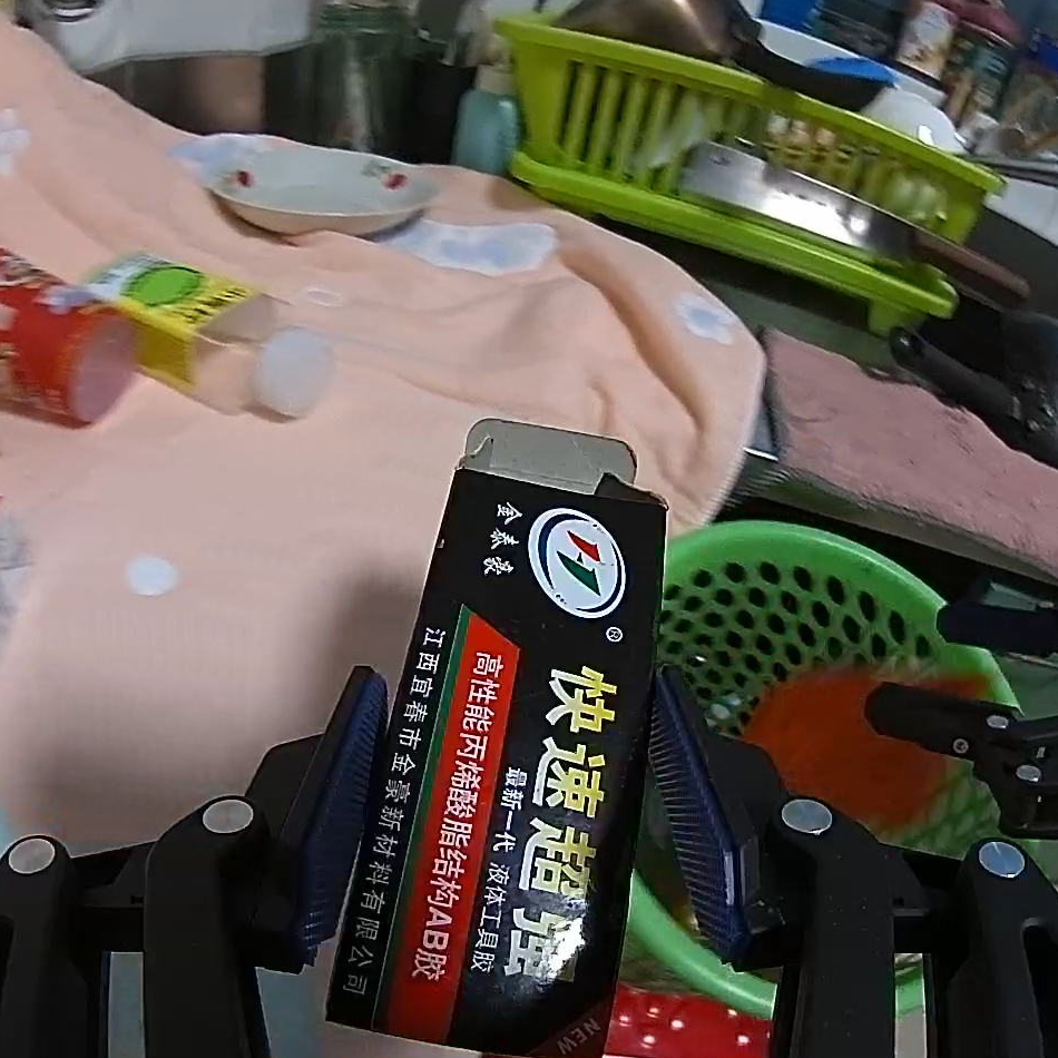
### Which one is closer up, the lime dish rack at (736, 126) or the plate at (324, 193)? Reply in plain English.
From the camera's viewpoint, the closer of the lime dish rack at (736, 126) and the plate at (324, 193) is the lime dish rack.

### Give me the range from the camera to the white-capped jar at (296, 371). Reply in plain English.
The distance from the camera to the white-capped jar at (296, 371) is 30 centimeters.

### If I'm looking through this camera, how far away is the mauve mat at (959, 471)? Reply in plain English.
The mauve mat at (959, 471) sits 39 centimeters from the camera.

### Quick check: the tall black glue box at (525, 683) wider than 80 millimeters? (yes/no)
no

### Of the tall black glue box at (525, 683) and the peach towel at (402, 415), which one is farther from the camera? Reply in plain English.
Measured from the camera, the farther of the peach towel at (402, 415) and the tall black glue box at (525, 683) is the peach towel.

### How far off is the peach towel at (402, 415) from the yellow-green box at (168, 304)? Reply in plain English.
The direct distance between the yellow-green box at (168, 304) and the peach towel at (402, 415) works out to 13 centimeters.

